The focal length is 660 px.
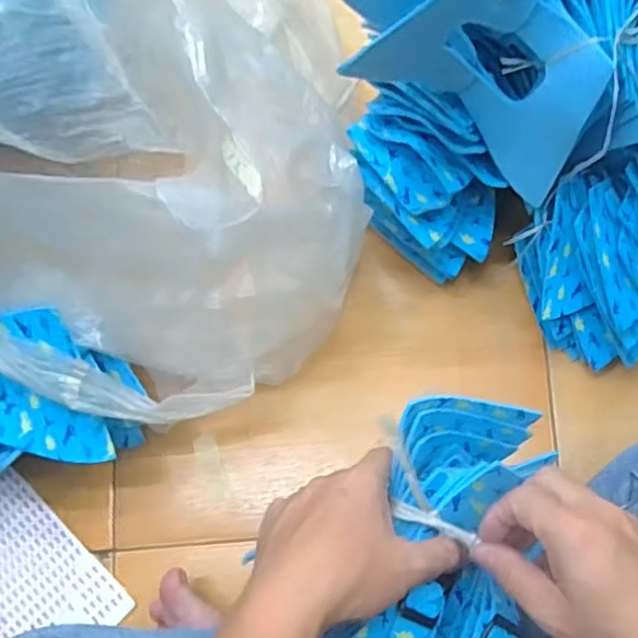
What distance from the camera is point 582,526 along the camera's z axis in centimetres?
27.9

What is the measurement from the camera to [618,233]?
1.727 feet

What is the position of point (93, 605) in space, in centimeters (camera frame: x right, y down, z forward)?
(-19.2, 25.5, 59.3)

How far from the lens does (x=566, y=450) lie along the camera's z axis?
0.56 m

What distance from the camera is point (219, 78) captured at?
0.55 m

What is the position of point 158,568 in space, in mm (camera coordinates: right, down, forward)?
(-137, 224, 594)

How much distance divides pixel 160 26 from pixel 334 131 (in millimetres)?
139

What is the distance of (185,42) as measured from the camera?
56.8cm

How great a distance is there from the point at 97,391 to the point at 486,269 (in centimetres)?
35.5

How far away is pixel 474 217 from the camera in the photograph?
61.3 cm

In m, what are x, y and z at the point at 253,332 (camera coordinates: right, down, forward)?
(-0.047, 0.019, 0.589)

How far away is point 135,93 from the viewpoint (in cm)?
61.4

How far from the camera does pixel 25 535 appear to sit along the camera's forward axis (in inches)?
25.11

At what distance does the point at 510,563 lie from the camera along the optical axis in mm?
315
